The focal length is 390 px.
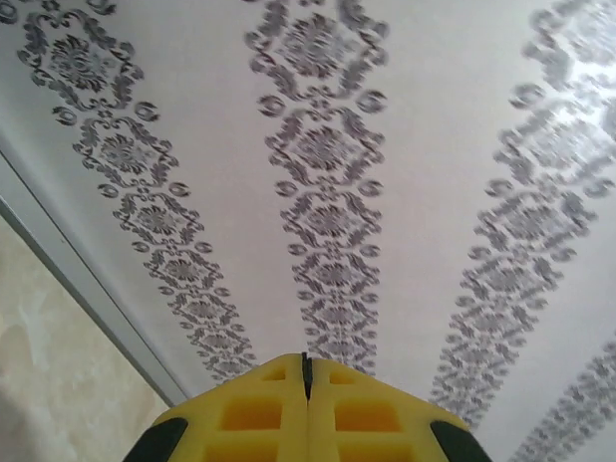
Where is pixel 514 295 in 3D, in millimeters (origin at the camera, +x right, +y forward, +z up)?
(160, 302, -50)

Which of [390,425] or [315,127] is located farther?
[315,127]

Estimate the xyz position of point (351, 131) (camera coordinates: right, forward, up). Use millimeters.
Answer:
(24, 221, 56)

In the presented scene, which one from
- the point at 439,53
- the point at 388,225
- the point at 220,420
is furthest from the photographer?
the point at 388,225

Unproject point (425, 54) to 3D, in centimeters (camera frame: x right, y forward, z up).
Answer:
(5.6, 18.7, 8.4)

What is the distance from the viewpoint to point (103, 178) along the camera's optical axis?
0.275m

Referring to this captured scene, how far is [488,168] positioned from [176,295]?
28.4 centimetres

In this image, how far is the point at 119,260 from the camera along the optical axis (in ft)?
1.112

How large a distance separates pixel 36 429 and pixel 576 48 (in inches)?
15.68

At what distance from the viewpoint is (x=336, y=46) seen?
19.0 cm

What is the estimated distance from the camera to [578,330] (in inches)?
12.67

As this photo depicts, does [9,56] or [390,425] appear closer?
[390,425]

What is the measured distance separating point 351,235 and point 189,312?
0.196 m

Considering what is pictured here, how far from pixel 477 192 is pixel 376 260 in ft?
0.291

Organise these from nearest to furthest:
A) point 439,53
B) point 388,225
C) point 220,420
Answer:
point 220,420 → point 439,53 → point 388,225

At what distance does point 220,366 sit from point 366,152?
1.106ft

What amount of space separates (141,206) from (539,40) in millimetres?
265

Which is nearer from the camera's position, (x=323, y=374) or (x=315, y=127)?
(x=323, y=374)

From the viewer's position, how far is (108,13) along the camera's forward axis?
0.196 m

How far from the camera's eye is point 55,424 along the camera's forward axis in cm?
28.9

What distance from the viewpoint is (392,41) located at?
0.606ft

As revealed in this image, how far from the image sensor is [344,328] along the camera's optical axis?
364 millimetres

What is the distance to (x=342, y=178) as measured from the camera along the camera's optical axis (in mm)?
245
